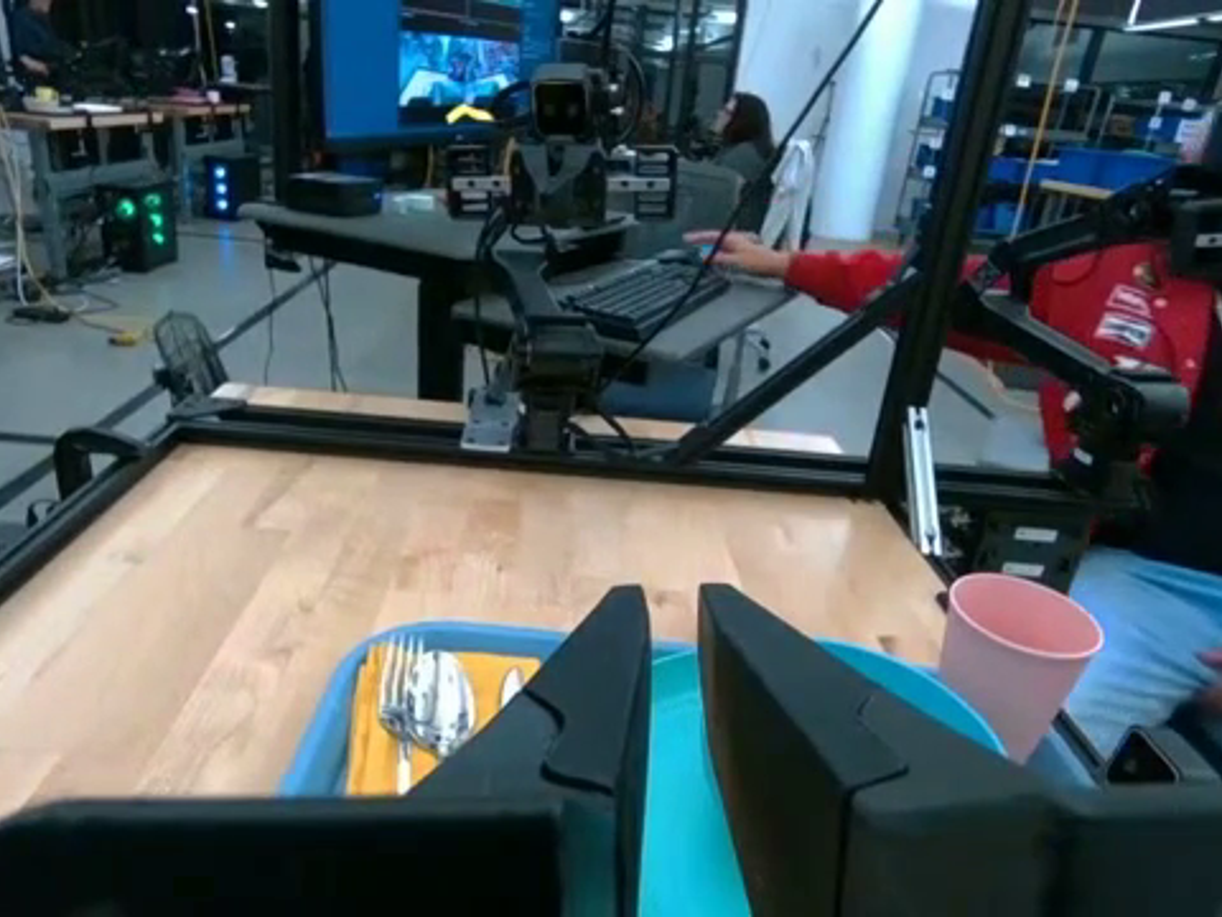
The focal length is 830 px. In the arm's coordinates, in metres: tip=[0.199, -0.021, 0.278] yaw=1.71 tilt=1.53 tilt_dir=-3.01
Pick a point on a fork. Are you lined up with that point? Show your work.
Fork: pixel (403, 653)
Where the gripper would land if it went straight down: below the image
Error right in the image ~ -0.094 m
Error up in the image ~ 0.329 m
Image right, in the arm's axes = (cos(yaw), sin(yaw)) = (cos(1.71), sin(1.71)) = (-0.139, 0.990)
Image up, in the arm's axes = (-sin(yaw), cos(yaw)) = (-0.990, -0.139)
Move = error right * image right + error up * image up = -0.094 * (-0.139, 0.990) + 0.329 * (-0.990, -0.139) = (-0.313, -0.139) m
Target = tip + move = (0.199, -0.021) + (-0.313, -0.139) = (-0.114, -0.160) m
Length of the move = sqrt((-0.313)**2 + (-0.139)**2) = 0.342 m
Lined up (within 0.02 m)? 0.342 >= 0.02, so no
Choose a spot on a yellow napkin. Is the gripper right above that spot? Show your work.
Yellow napkin: pixel (372, 747)
Where the gripper would land if it went straight down: below the image
Error right in the image ~ -0.097 m
Error up in the image ~ 0.262 m
Image right, in the arm's axes = (cos(yaw), sin(yaw)) = (cos(1.71), sin(1.71)) = (-0.139, 0.990)
Image up, in the arm's axes = (-sin(yaw), cos(yaw)) = (-0.990, -0.139)
Move = error right * image right + error up * image up = -0.097 * (-0.139, 0.990) + 0.262 * (-0.990, -0.139) = (-0.246, -0.132) m
Target = tip + move = (0.199, -0.021) + (-0.246, -0.132) = (-0.047, -0.153) m
Length of the move = sqrt((-0.246)**2 + (-0.132)**2) = 0.279 m
Lined up (within 0.02 m)? 0.279 >= 0.02, so no
